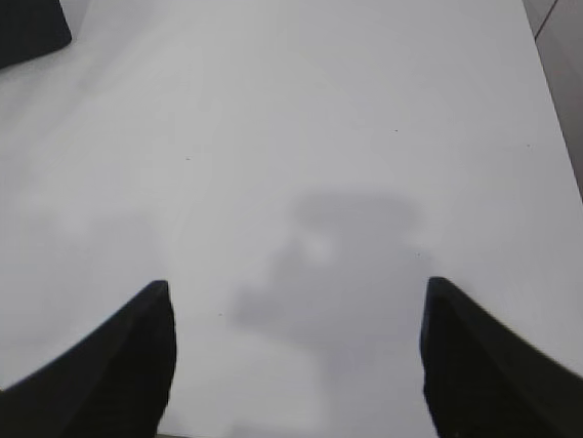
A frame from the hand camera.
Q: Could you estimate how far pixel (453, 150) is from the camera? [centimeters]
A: 48.1
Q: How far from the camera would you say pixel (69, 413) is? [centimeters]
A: 6.9
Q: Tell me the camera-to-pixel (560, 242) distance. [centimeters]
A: 43.2
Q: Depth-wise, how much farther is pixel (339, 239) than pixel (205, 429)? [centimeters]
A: 8.6
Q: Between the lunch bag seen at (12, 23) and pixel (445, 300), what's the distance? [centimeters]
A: 47.6
